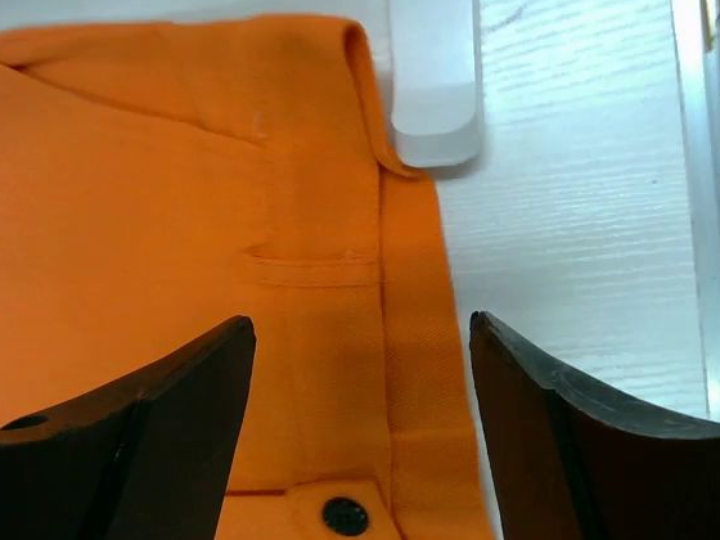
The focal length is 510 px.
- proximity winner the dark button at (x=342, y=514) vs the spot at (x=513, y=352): The spot at (x=513, y=352)
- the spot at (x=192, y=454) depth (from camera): 10.2 cm
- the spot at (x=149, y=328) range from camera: 23.2 cm
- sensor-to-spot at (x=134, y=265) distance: 22.7 cm
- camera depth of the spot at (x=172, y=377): 9.7 cm
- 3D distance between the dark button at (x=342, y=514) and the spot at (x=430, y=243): 12.1 cm
